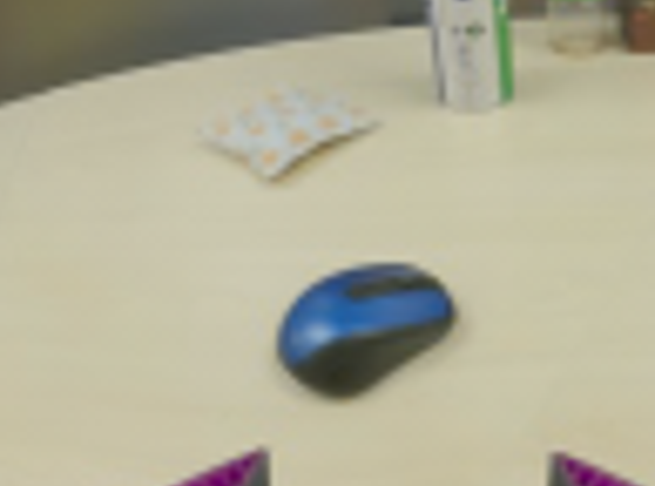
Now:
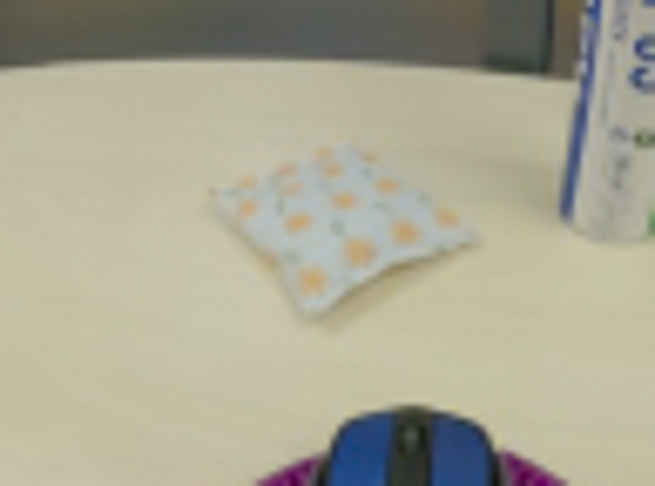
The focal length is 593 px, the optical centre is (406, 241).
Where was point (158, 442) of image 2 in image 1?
[179, 266]
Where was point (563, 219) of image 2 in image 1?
[441, 102]
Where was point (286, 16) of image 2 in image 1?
[237, 19]
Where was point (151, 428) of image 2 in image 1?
[174, 261]
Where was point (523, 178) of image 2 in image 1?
[414, 86]
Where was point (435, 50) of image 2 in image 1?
[357, 24]
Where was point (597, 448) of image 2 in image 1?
[460, 215]
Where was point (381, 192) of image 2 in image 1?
[311, 105]
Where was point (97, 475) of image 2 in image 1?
[140, 294]
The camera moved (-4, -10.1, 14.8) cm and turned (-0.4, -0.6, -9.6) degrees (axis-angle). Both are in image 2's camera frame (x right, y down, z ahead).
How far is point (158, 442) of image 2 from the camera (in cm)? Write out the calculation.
Same point in image 1: (179, 266)
Lens distortion: too large to triangulate
Depth ≈ 24.0 cm
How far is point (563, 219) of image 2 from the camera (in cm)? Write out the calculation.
Same point in image 1: (441, 102)
Lens distortion: small
Corrected for the turn = (441, 102) rotated by (0.4, 0.6, 9.6) degrees = (470, 106)
Parallax in y = 106 − 219 = -113 px
Pixels from centre = 106 − 241 = -135 px
Depth = (focal length × move down − pixels from centre × move ahead) / parallax = (593 × (-10.1) − (-135) × 14.8) / (-113) = (-5989.3 − (-1998)) / (-113) = -3991.3 / (-113) = 35.3 cm
